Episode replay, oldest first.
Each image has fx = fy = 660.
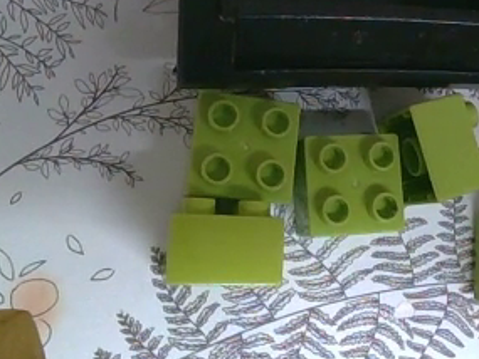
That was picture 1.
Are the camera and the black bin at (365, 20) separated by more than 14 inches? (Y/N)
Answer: N
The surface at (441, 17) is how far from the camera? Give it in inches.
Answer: 7.4 inches
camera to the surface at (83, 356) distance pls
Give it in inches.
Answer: 8.3 inches
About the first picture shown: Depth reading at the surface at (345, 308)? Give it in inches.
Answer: 8.7 inches
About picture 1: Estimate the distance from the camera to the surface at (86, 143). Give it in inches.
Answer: 8.4 inches
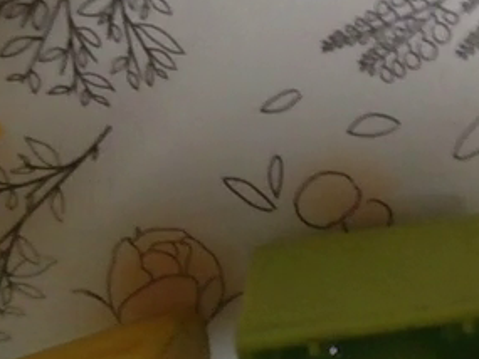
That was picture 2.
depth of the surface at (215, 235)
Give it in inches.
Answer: 3.6 inches
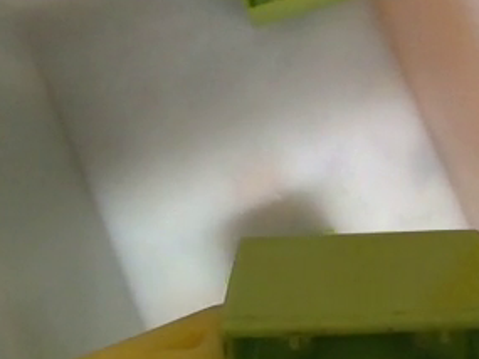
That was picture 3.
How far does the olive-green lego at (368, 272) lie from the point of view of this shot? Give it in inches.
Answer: 3.3 inches
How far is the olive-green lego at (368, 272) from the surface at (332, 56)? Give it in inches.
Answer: 4.8 inches
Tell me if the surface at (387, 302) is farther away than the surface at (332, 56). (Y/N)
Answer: N
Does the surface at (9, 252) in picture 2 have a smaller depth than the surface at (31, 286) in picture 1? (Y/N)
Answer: Y
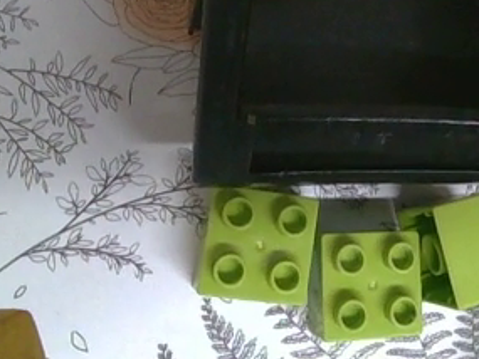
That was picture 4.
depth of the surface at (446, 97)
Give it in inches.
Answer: 8.8 inches
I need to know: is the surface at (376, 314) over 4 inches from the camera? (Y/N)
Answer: Y
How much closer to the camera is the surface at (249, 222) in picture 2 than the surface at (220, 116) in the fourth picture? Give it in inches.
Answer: 3.0 inches
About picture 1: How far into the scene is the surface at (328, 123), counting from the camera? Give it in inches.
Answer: 8.9 inches
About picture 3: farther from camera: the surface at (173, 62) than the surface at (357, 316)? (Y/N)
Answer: Y
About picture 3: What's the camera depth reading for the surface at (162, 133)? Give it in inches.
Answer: 7.8 inches
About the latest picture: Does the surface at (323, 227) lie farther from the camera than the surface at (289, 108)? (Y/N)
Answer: Y
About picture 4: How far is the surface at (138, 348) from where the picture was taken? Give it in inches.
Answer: 8.2 inches
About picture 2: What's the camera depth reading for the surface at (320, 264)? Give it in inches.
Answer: 3.2 inches
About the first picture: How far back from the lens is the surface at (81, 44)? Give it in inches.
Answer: 8.5 inches
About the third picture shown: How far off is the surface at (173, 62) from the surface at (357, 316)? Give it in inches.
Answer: 5.4 inches
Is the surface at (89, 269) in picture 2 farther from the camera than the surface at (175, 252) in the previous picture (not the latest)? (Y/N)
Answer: N
